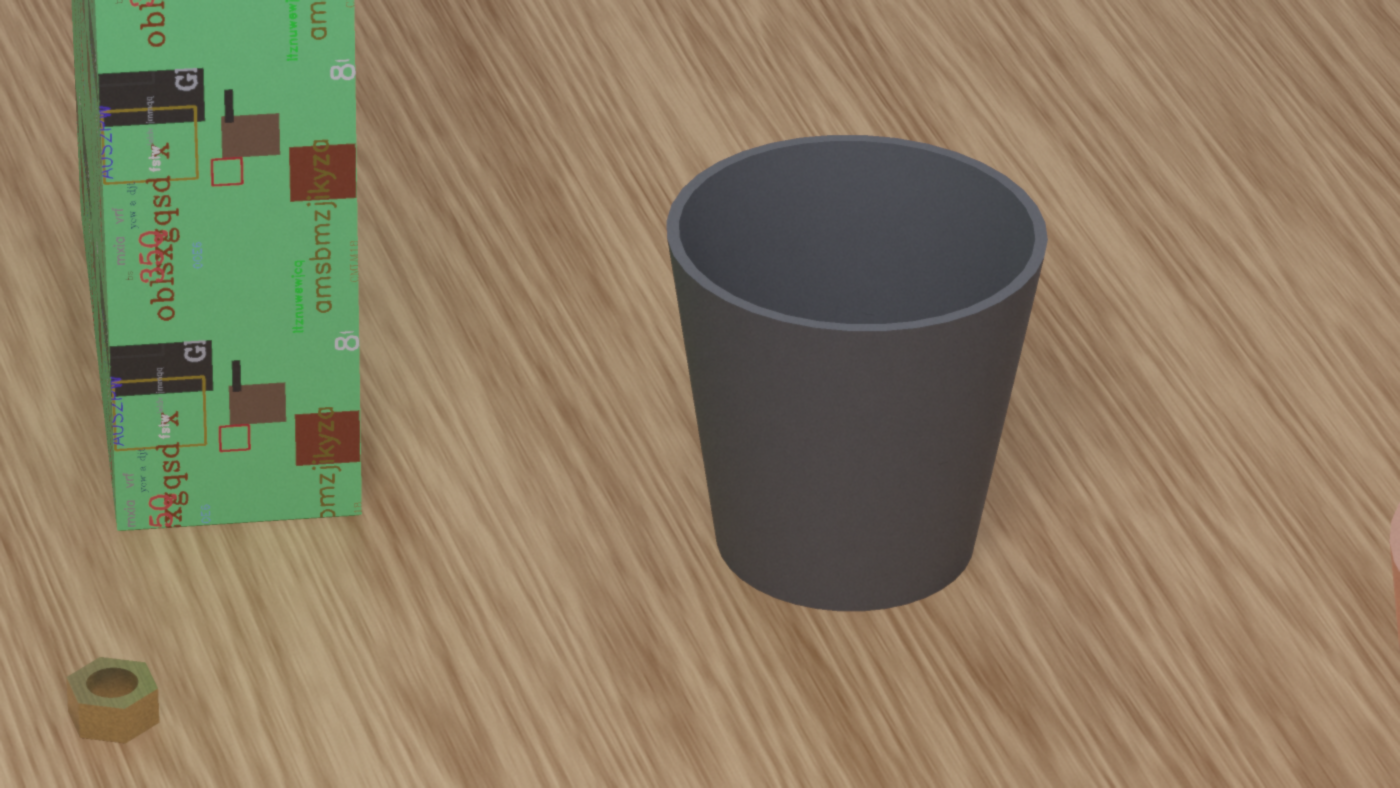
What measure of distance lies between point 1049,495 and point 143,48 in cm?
26.0

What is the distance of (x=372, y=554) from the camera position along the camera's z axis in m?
1.450

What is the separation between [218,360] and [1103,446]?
0.752ft

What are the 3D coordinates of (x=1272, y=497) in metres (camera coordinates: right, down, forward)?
(0.143, 0.026, 1.479)

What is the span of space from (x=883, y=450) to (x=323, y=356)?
14.2 centimetres

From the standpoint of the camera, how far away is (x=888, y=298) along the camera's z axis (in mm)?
1463

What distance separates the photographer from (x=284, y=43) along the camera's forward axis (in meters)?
1.389

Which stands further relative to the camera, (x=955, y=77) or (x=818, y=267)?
(x=955, y=77)

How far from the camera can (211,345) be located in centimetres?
143.1

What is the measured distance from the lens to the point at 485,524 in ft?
4.798

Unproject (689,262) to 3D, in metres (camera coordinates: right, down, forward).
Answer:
(-0.002, -0.031, 1.399)

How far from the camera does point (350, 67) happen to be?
4.578 feet

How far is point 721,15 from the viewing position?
66.29 inches

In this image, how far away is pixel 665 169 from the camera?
5.283 feet

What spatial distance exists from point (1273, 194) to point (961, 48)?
0.113 metres

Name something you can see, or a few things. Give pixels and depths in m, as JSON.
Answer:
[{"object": "nut", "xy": [112, 700], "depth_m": 1.379}]

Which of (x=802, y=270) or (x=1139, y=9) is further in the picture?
(x=1139, y=9)
